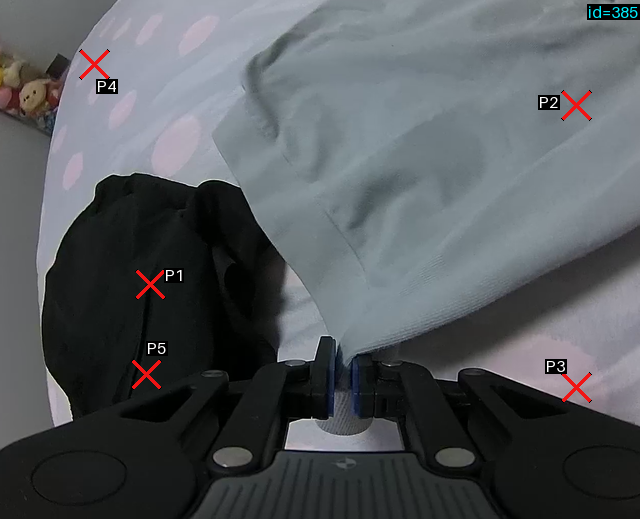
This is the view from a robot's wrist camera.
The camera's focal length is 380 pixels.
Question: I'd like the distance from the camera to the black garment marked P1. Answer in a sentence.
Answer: The depth is 24.1 cm.

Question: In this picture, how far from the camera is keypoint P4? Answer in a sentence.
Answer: Keypoint P4 sits about 62.5 cm away.

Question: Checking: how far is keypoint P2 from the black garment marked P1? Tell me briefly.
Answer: Roughly 28.0 cm.

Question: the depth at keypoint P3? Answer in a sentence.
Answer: It's about 14.7 cm away.

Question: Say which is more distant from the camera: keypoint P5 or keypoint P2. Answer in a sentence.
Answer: Keypoint P5 is the farther one.

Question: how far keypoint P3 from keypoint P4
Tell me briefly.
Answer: About 91.2 cm.

